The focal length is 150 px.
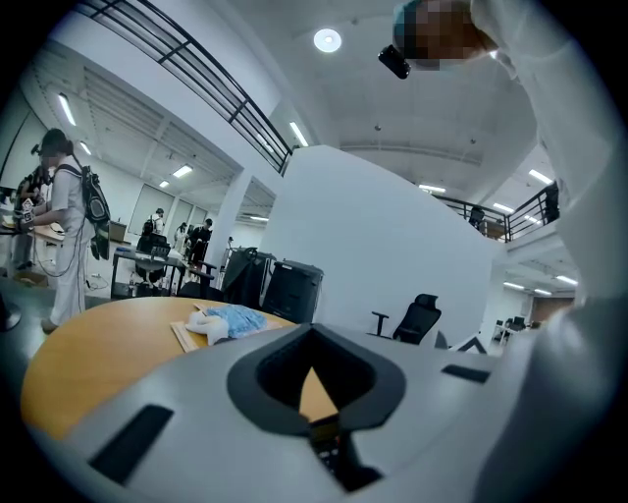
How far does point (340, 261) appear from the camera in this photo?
2084 millimetres

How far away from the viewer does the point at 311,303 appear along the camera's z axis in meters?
1.652

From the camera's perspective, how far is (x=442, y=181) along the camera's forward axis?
165.44 inches

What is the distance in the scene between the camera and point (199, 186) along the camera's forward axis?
10.814ft

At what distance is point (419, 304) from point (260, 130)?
150.52 inches

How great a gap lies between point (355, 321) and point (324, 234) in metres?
1.340

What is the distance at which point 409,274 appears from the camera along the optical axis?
1.742 m

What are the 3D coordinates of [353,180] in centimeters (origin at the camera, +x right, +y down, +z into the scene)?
(65.4, -118.2, 226.9)

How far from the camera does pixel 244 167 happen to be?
208.6 cm

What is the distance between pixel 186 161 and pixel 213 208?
1.961m

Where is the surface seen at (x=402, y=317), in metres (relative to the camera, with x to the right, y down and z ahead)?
(1.148, 0.860, 1.659)

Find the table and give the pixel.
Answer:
[109, 345]

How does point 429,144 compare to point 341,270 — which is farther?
point 429,144

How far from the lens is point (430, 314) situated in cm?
130.3

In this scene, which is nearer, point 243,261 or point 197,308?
point 197,308

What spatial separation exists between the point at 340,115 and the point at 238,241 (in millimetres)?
4995

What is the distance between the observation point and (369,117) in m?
3.182

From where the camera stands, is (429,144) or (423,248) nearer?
(423,248)
